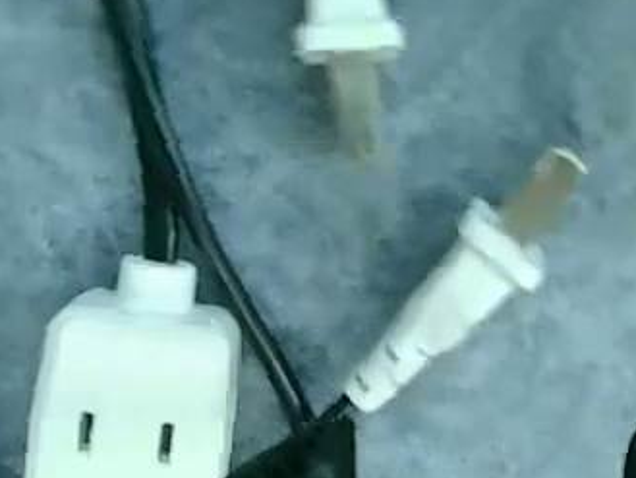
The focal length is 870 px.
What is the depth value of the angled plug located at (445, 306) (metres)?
0.148 m
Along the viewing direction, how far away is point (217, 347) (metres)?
0.148 m
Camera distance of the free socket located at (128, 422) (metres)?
0.149 m
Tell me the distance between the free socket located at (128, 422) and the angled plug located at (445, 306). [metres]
0.056 m
